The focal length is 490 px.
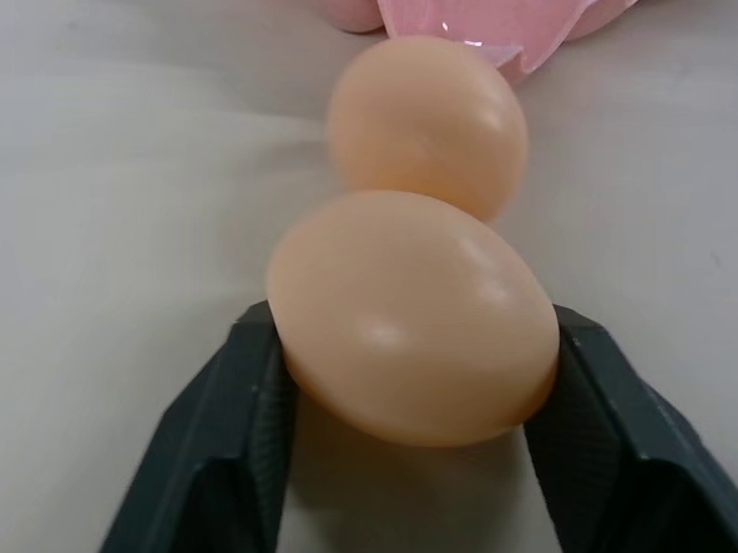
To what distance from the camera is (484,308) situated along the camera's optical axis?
0.233 ft

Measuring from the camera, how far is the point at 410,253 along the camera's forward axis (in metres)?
0.075

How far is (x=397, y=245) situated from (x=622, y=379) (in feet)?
0.121

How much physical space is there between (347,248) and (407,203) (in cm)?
1.6

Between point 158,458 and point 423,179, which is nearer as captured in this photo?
point 158,458

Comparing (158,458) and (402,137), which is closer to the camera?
(158,458)

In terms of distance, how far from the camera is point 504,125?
0.094m

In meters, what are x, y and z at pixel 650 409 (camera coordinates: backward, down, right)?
(-0.063, 0.017, 0.036)

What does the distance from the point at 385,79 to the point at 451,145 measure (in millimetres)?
20

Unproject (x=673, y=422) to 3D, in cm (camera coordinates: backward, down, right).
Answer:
(-6.3, 1.9, 3.9)

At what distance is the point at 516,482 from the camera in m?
0.086

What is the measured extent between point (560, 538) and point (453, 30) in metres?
0.144

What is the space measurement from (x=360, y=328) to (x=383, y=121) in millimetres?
45

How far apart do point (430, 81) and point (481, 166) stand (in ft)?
0.063

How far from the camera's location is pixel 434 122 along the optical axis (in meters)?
0.092

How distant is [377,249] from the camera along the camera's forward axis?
0.076 meters

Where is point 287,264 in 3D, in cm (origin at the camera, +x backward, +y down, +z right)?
(-8.1, -0.2, -1.3)

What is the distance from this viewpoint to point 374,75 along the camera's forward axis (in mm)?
99

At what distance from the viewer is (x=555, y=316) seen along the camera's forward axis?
0.079 m

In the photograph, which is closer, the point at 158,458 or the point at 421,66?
the point at 158,458

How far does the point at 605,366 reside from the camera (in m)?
0.068
